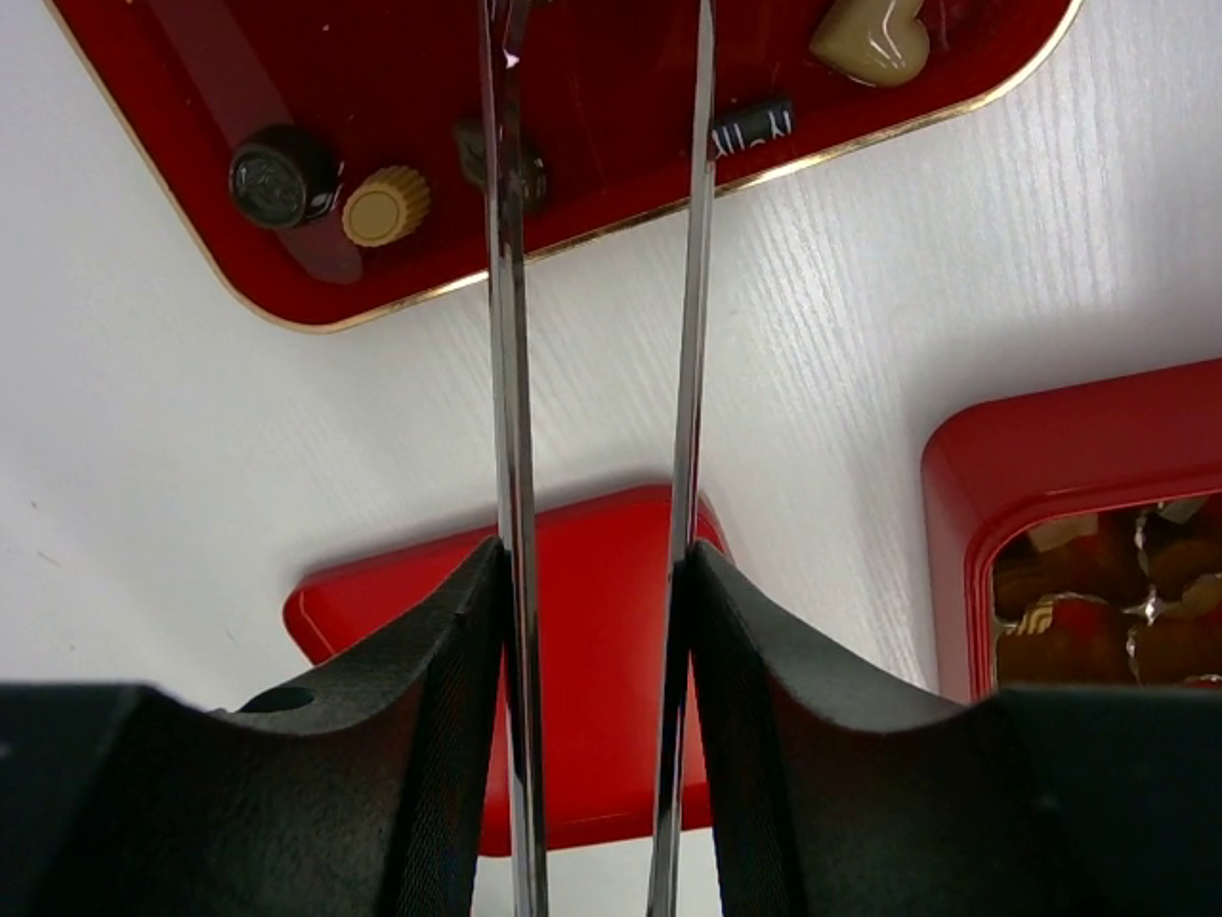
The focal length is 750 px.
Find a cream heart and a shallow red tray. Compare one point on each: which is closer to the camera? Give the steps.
Cream heart: pixel (871, 39), depth ≈ 17.9 cm
Shallow red tray: pixel (379, 77), depth ≈ 20.6 cm
Comparison: 17.9 < 20.6
Closer to the camera: cream heart
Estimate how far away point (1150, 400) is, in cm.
21.6
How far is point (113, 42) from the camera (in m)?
0.20
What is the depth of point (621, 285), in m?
0.23
